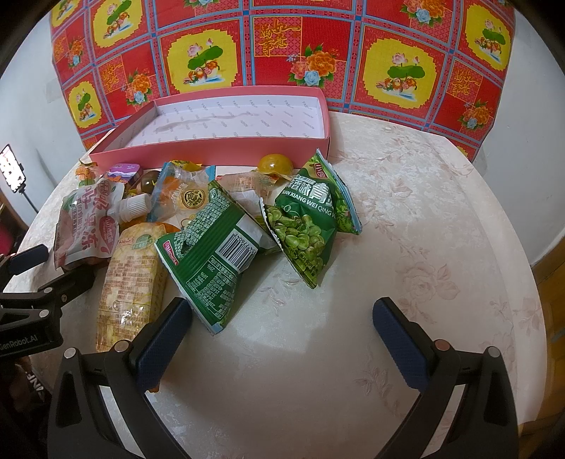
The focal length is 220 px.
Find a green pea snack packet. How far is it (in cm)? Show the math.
Pixel: (304, 219)
Opposite edges: (283, 252), (346, 187)
Size in pixels = √((346 − 283)² + (252 − 187)²) = 91 px
True size ≈ 5.2 cm
Distance = focal length × true size / size in pixels = 220 × 5.2 / 91 = 12.6 cm
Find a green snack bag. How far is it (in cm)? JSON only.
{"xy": [207, 257], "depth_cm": 9.7}
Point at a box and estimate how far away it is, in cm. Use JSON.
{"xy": [226, 126], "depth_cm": 23.7}
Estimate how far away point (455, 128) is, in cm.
25.5
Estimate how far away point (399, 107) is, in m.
0.259
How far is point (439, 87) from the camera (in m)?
0.207
